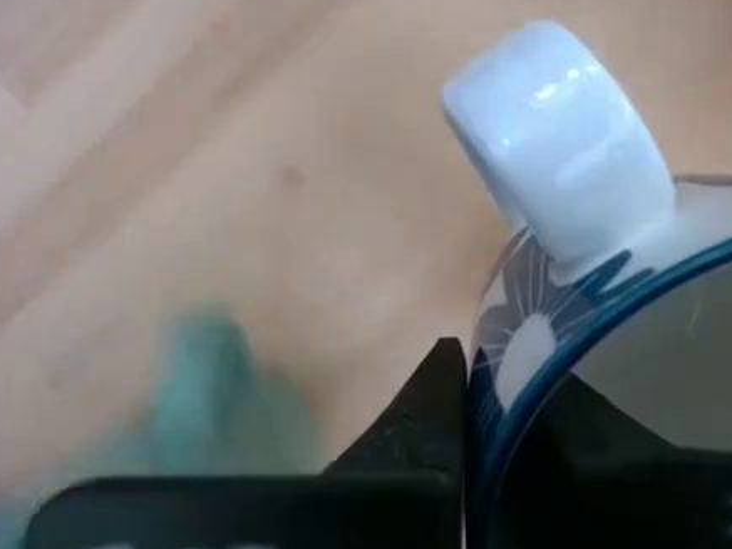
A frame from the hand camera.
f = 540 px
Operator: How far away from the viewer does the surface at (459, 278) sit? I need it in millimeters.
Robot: 216
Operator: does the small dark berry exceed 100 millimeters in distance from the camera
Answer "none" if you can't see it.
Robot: none
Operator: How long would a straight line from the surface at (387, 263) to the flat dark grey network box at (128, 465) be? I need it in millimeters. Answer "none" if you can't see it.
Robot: none
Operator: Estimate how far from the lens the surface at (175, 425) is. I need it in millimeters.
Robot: 234
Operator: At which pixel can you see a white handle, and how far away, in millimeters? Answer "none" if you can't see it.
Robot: (560, 129), 69 millimeters
